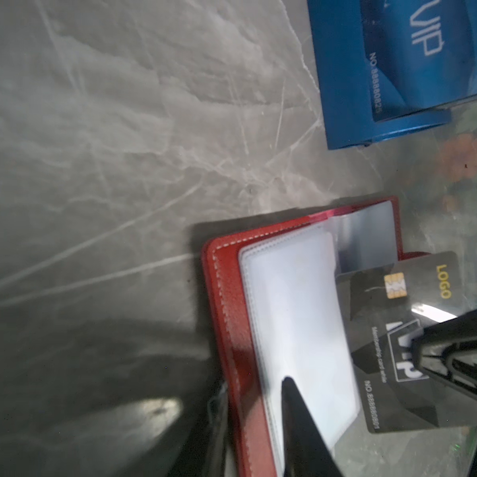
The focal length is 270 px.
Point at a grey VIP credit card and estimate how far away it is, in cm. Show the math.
Pixel: (396, 299)
Edges: (396, 263), (421, 428)
Apparent size = √((421 − 396)² + (428 − 263)²) = 167 px
Actual size ≈ 7.8 cm
Distance = focal length × actual size / apparent size = 270 × 7.8 / 167 = 12.6 cm
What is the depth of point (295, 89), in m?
0.127
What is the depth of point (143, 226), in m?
0.081
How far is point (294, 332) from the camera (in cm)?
11.3
